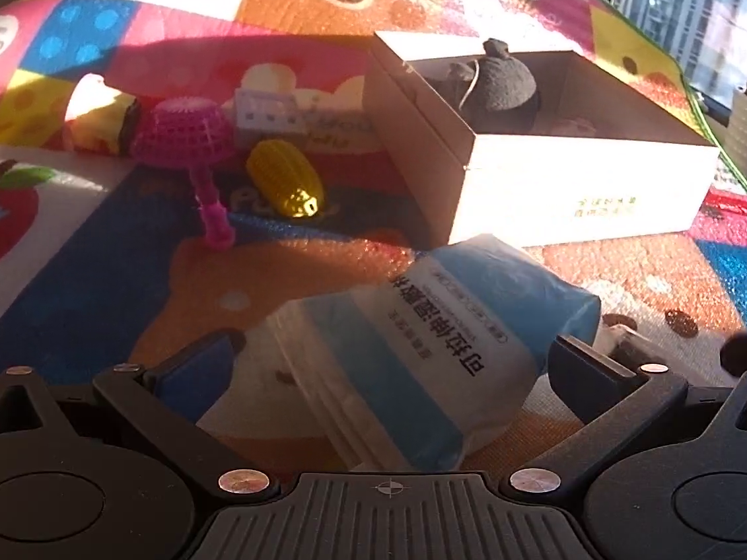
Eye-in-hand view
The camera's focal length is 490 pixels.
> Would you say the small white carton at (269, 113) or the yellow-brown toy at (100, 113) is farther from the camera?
The small white carton.
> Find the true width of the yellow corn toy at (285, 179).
About 34 mm.
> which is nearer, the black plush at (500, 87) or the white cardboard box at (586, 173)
The white cardboard box.
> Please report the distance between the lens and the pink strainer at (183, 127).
About 303 mm.
